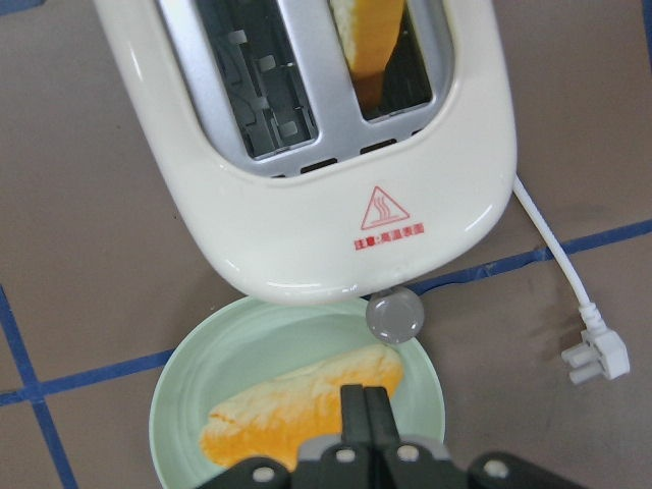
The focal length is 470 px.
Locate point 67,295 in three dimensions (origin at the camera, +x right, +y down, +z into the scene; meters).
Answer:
(-0.165, 0.033, 0.300)

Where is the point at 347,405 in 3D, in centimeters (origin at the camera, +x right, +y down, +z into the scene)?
(0.6, 4.8, 14.2)

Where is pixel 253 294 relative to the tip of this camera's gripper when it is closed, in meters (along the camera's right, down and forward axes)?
(-0.036, -0.042, -0.009)

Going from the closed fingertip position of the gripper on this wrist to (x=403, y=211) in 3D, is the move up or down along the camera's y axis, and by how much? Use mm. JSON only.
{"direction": "up", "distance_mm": 68}

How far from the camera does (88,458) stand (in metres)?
0.314

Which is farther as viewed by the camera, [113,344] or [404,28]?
[113,344]

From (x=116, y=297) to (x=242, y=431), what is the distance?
4.59 inches

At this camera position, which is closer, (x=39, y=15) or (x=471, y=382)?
(x=39, y=15)

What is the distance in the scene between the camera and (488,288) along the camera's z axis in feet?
1.050

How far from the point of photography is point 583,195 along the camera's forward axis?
12.47 inches

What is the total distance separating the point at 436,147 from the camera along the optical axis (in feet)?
0.484

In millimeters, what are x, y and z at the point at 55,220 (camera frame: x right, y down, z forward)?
(-169, -15, 293)

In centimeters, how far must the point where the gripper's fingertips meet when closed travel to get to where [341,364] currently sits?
13.4

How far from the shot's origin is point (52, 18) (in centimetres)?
27.7

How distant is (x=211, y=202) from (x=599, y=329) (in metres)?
0.278

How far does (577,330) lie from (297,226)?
26.6 centimetres

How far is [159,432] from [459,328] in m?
0.205

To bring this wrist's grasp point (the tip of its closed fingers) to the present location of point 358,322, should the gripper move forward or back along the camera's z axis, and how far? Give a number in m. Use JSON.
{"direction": "forward", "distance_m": 0.141}

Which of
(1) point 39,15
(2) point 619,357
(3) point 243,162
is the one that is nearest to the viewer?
(3) point 243,162

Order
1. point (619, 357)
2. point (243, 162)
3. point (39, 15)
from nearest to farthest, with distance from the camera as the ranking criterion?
point (243, 162)
point (39, 15)
point (619, 357)

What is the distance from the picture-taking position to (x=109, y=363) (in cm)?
30.7

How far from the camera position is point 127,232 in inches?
11.72

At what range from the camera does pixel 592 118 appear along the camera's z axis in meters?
0.310

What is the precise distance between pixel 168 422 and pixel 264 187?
214 mm

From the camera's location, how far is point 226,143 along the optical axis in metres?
0.144

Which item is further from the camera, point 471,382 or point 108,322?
point 471,382
